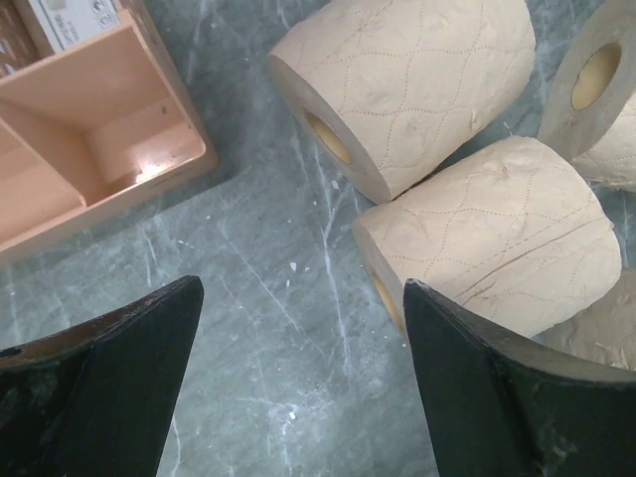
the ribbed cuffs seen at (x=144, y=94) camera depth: Not found
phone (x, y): Not in the image
tan rolls position in the image: (x=507, y=238)
the spot at pixel (x=196, y=97) or the spot at pixel (x=360, y=48) nearer camera: The spot at pixel (x=360, y=48)
lens-to-spot at pixel (x=59, y=429) distance: 6.5 cm
